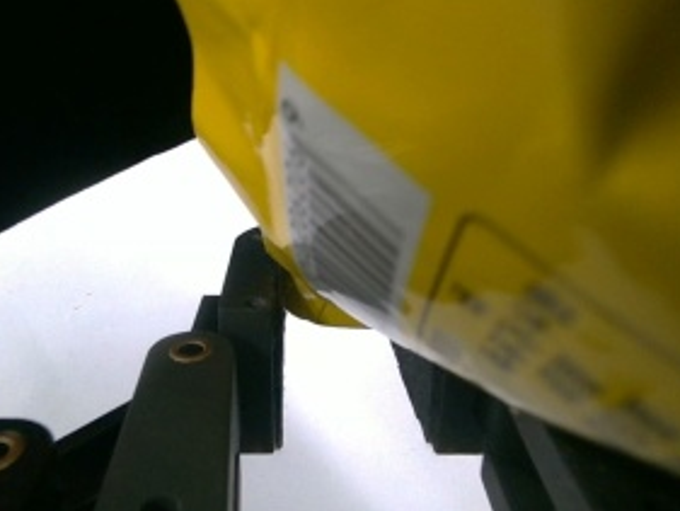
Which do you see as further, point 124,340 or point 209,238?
point 209,238

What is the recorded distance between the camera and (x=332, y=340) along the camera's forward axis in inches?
10.25

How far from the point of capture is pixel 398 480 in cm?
20.9

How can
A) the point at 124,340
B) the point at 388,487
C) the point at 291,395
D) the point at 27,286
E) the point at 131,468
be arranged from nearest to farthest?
1. the point at 131,468
2. the point at 388,487
3. the point at 291,395
4. the point at 124,340
5. the point at 27,286

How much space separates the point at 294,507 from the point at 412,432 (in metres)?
0.056

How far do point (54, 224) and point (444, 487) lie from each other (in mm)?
303

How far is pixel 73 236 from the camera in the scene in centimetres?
34.3

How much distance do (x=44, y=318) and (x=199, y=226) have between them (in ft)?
0.349

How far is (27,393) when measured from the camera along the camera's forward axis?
0.259 meters

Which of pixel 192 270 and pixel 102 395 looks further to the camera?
pixel 192 270

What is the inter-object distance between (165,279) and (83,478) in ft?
0.827

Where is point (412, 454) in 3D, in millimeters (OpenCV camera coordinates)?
(29, 80, 216)

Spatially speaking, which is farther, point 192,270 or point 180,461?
point 192,270

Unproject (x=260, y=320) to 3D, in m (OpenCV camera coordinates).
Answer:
(-0.013, 0.010, 0.081)

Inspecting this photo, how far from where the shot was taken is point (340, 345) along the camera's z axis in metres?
0.258

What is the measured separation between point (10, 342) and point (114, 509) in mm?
288

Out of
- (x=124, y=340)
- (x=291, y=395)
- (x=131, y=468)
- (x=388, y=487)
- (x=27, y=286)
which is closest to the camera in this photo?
(x=131, y=468)

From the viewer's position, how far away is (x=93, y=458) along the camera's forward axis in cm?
6.4

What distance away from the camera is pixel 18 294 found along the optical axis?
31.0 cm

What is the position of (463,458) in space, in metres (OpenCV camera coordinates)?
(0.048, 0.080, 0.213)

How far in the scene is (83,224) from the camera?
1.149 ft

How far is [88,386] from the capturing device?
10.14 inches

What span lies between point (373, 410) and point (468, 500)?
0.166 ft
